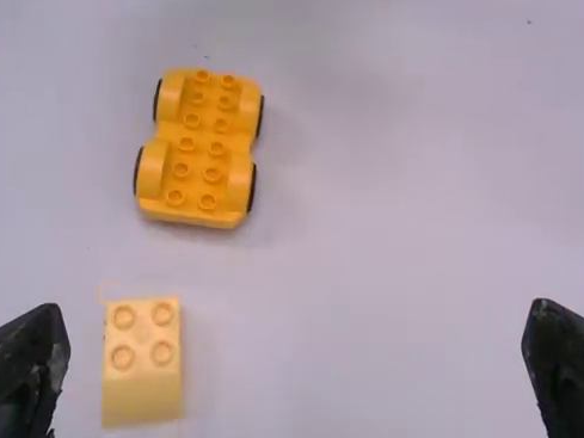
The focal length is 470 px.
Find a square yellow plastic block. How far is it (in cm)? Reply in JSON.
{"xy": [142, 333], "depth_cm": 19.9}
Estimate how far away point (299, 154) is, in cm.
28.7
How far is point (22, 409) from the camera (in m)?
0.08
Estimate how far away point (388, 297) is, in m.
0.25
